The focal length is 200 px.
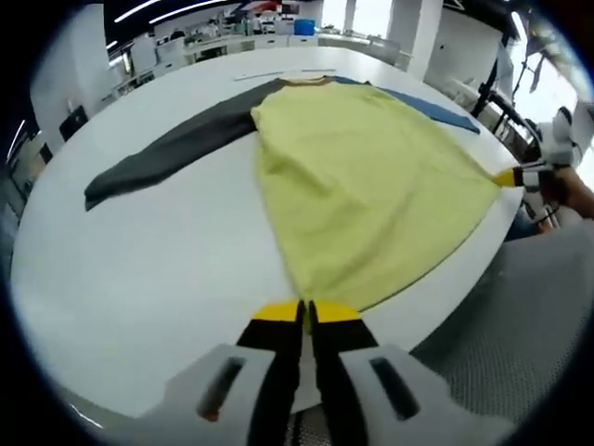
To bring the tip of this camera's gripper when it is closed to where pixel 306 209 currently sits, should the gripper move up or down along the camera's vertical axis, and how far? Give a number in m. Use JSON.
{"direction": "up", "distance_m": 0.059}

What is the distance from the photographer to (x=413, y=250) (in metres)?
0.151

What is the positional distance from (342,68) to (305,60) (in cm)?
13.9

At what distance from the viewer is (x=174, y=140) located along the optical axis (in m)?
0.219

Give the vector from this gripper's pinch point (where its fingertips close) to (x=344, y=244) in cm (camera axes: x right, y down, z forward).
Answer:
(3.3, -3.1, 2.2)

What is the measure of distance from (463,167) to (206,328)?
37.8 centimetres

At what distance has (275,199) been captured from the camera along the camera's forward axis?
0.175 metres

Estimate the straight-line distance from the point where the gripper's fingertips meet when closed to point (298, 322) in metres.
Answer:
0.034

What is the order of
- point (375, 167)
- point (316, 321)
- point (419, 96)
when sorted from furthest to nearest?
point (419, 96) > point (375, 167) > point (316, 321)

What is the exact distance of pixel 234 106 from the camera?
0.893 ft

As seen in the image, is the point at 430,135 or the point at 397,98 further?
the point at 397,98

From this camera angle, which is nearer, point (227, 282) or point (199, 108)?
point (227, 282)

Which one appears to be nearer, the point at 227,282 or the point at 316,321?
the point at 316,321

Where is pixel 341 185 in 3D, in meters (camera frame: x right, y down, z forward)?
(0.034, -0.032, 0.178)

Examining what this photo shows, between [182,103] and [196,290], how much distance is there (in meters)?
0.410

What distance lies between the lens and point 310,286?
128 millimetres

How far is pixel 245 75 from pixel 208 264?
1.615 ft

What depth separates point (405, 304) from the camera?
0.128m

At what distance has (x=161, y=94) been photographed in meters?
0.393

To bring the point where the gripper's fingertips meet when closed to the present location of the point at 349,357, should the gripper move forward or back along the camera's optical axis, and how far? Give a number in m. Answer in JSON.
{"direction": "back", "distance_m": 0.067}

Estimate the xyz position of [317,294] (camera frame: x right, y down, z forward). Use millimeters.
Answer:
(9, 51, 127)

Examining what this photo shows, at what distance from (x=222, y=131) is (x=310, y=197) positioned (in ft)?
0.543

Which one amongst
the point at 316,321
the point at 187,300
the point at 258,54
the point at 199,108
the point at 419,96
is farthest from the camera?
the point at 258,54

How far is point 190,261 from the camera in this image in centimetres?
14.0

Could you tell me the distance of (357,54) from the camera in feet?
2.326

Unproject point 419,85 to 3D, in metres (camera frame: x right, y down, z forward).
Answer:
(0.411, -0.476, 0.486)

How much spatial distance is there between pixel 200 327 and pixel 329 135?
0.244 meters
